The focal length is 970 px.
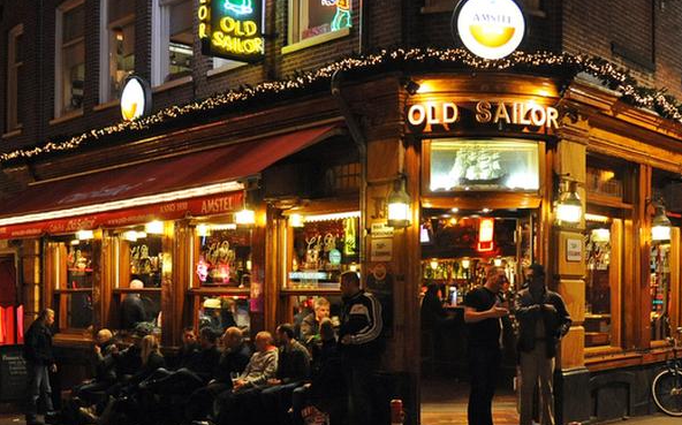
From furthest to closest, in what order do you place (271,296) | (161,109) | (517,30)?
(161,109)
(271,296)
(517,30)

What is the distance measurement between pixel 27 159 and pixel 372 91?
10.2 metres

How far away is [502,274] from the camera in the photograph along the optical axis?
11.2m

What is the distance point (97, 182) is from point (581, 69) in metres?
8.58

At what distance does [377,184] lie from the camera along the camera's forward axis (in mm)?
11642

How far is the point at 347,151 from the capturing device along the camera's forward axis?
12.7m

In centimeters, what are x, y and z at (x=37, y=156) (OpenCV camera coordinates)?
(-604, -112, 1898)

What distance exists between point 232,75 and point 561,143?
5235 mm

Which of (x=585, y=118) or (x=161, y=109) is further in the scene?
(x=161, y=109)

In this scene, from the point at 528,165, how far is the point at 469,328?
211 centimetres

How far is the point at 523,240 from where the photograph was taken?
40.6 ft

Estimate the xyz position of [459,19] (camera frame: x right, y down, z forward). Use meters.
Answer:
(1.34, -2.21, 11.05)

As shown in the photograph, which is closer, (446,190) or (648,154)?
(446,190)

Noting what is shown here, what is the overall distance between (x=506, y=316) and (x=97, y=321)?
848 cm

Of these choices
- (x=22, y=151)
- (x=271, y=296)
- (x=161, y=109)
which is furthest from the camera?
(x=22, y=151)

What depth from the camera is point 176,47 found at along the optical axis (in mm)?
16146

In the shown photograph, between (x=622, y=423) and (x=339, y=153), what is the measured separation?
16.5ft

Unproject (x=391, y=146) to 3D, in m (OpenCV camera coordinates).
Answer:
(0.59, -0.78, 11.52)

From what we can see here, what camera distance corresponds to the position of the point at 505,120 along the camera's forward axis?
445 inches

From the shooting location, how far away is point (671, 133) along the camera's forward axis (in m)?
14.2

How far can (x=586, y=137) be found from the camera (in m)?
12.3

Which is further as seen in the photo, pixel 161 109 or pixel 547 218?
pixel 161 109

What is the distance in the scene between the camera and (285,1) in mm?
13589
